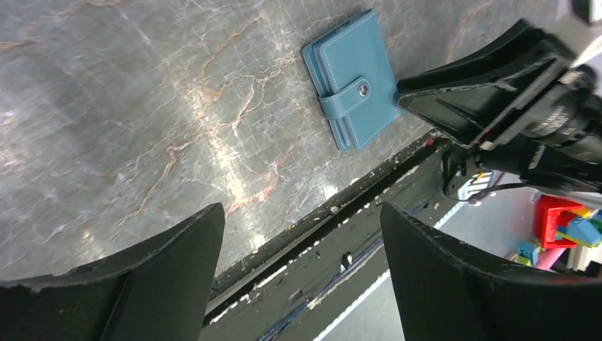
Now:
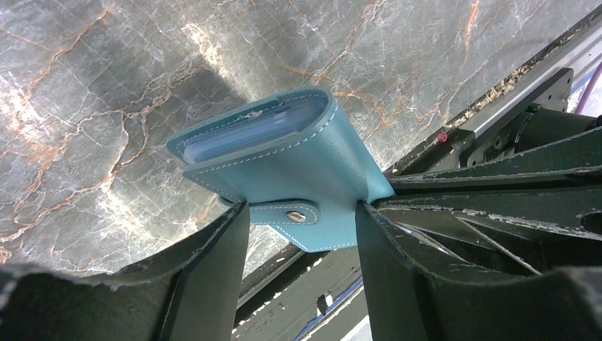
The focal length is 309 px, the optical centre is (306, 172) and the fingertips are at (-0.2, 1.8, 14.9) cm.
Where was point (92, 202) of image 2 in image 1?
[225, 134]
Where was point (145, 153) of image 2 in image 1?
[259, 106]
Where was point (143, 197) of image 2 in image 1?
[252, 138]
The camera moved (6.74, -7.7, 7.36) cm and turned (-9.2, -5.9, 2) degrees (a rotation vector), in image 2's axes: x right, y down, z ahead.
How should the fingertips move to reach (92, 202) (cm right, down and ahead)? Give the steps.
Same point in image 1: (225, 134)
Lens distortion: small
Without the rotation = (225, 134) rotated by (9.2, 5.9, -2) degrees = (254, 86)
Shift in x = 254 − 92 = 162 px
Pixels from centre = 254 − 306 = -52 px
Depth = (focal length × move right − pixels from centre × move ahead) / shift = (309 × 6.74 − (-52) × 7.36) / 162 = (2082.66 − (-382.72)) / 162 = 2465.38 / 162 = 15.2 cm
Right of the camera = (x − centre x) × depth / focal length = (92 − 306) × 15.2 / 309 = -10.5 cm
Down from the camera = (y − centre y) × depth / focal length = (202 − 172) × 15.2 / 309 = 1.5 cm
Offset = (right, down, depth) − fingertips = (-10.5, 1.5, 15.2) − (-0.2, 1.8, 14.9) = (-10.3, -0.3, 0.3) cm
Would the fingertips close on that exact spot? no
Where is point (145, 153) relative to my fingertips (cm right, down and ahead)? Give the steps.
Same point in image 1: (259, 106)
Lens distortion: small
Without the rotation = (259, 106) rotated by (9.2, 5.9, -2) degrees = (287, 54)
Shift in x = 287 − 145 = 142 px
Pixels from centre = 287 − 306 = -19 px
Depth = (focal length × move right − pixels from centre × move ahead) / shift = (309 × 6.74 − (-19) × 7.36) / 142 = (2082.66 − (-139.84)) / 142 = 2222.5 / 142 = 15.7 cm
Right of the camera = (x − centre x) × depth / focal length = (145 − 306) × 15.7 / 309 = -8.2 cm
Down from the camera = (y − centre y) × depth / focal length = (153 − 172) × 15.7 / 309 = -1.0 cm
Offset = (right, down, depth) − fingertips = (-8.2, -1.0, 15.7) − (-0.2, 1.8, 14.9) = (-8.0, -2.8, 0.8) cm
Would the fingertips close on that exact spot? no
